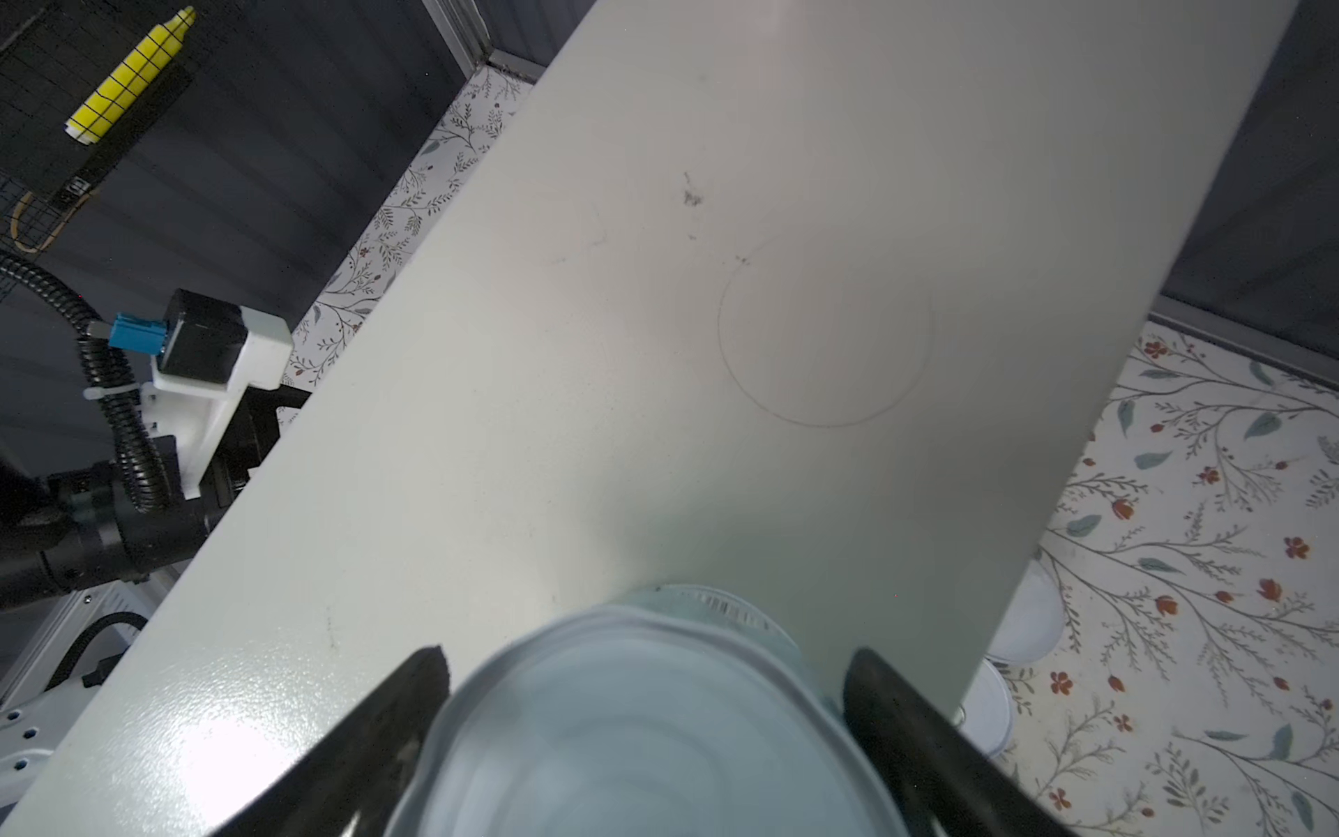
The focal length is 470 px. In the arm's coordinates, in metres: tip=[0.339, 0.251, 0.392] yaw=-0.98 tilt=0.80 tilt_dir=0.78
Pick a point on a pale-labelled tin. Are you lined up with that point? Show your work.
Pale-labelled tin: at (653, 740)
Where the gripper would land if it went straight down: (640, 676)
Error right in the picture ≈ 0.006 m
Error up in the picture ≈ -0.003 m
Picture right, in the arm's axes = (cos(yaw), sin(yaw)) = (cos(-0.98), sin(-0.98)) = (0.557, -0.830)
Picture up, in the arm's axes = (-sin(yaw), cos(yaw)) = (0.830, 0.557)
Move = error right · picture right + error up · picture up = 0.006 · (0.557, -0.830) + (-0.003) · (0.830, 0.557) = (0.001, -0.007) m
Goal = tip + move = (0.339, 0.251) + (0.001, -0.007) = (0.340, 0.244) m
Length of the move = √(0.001² + (-0.007)²) = 0.007 m
Lined up (within 0.02 m)? 0.007 < 0.02, so yes
